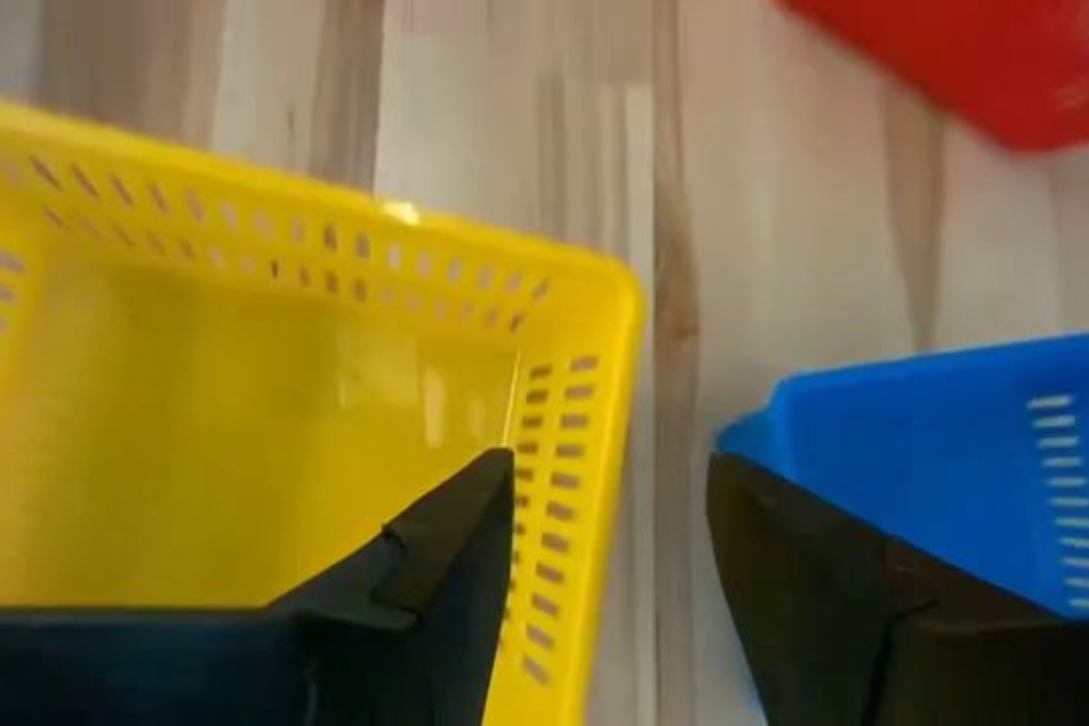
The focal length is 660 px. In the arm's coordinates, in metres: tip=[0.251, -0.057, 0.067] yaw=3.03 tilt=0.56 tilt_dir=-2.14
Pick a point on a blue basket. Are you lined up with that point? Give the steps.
Blue basket: at (981, 454)
Going straight down, the gripper lands at: (559, 478)
Offset right in the picture ≈ 0.172 m
Offset up in the picture ≈ 0.006 m
Picture right, in the arm's axes = (cos(yaw), sin(yaw)) = (cos(3.03), sin(3.03)) = (-0.994, 0.111)
Picture up, in the arm's axes = (-sin(yaw), cos(yaw)) = (-0.111, -0.994)
Move = offset right × picture right + offset up × picture up = 0.172 × (-0.994, 0.111) + 0.006 × (-0.111, -0.994) = (-0.172, 0.013) m
New position = tip + move = (0.251, -0.057) + (-0.172, 0.013) = (0.079, -0.044) m
Length of the move = √((-0.172)² + 0.013²) = 0.172 m
Lined up (within 0.02 m)? 0.172 ≥ 0.02, so no
